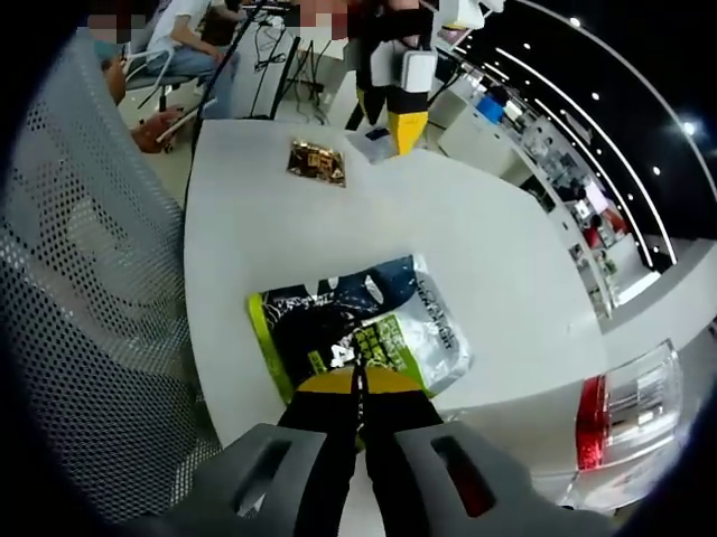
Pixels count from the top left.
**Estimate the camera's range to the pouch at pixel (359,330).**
15.8 cm

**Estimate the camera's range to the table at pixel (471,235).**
30.4 cm

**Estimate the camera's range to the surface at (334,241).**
19.3 cm

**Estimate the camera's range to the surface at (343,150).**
27.3 cm

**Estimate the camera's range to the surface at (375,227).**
22.3 cm

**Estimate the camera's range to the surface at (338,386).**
8.7 cm

